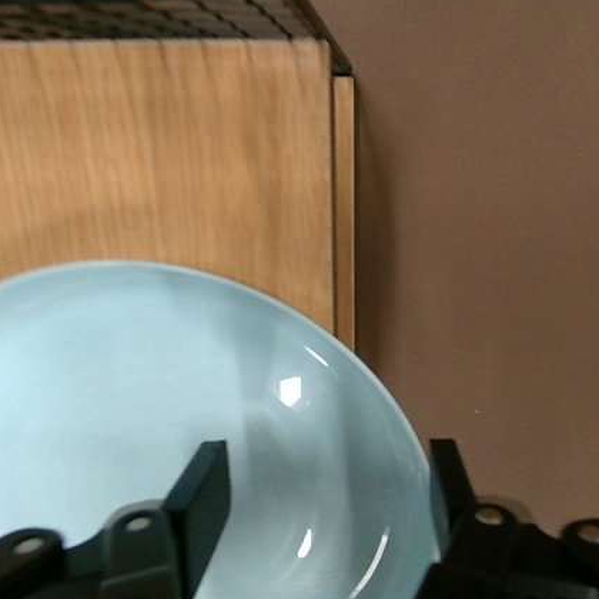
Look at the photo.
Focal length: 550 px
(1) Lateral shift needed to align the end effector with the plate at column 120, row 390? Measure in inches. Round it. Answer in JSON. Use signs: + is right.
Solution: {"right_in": -3}
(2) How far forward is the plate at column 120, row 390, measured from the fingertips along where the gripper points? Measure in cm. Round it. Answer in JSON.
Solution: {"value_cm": 2}
